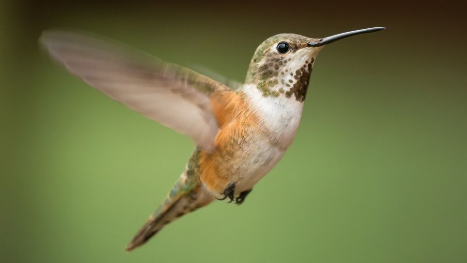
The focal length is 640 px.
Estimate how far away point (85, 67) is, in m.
0.127
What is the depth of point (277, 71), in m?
0.140
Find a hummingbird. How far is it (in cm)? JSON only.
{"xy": [205, 110], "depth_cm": 14.2}
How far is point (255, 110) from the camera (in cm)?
14.0
